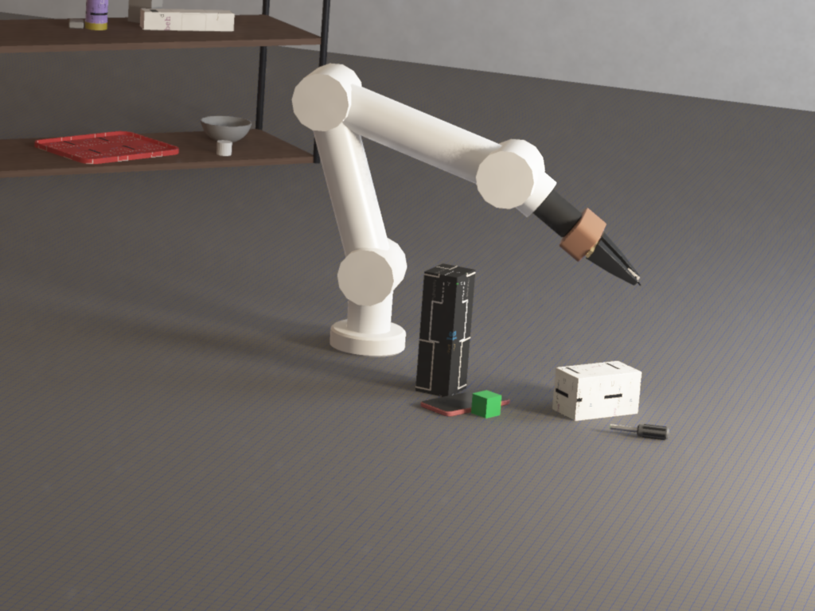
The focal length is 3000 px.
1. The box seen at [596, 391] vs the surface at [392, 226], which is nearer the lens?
The box seen at [596, 391].
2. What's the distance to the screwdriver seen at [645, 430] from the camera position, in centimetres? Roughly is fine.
489 cm.
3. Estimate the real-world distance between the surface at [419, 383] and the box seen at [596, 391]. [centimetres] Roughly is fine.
31 cm.
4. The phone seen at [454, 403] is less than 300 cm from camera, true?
No.
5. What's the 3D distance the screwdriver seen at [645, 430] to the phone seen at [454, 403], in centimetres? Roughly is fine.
33 cm.
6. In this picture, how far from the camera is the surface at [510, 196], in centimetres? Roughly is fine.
511 cm.
